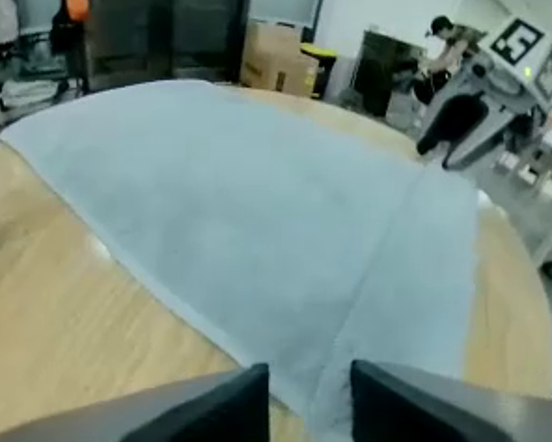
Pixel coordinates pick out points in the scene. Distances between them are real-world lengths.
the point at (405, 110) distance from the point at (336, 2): 1.4 m
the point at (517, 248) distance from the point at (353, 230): 0.2 m
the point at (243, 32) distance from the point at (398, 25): 2.0 m
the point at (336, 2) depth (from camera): 2.5 m
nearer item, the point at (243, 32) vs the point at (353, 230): the point at (353, 230)
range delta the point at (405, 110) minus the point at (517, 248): 2.3 m
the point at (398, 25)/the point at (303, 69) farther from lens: the point at (398, 25)
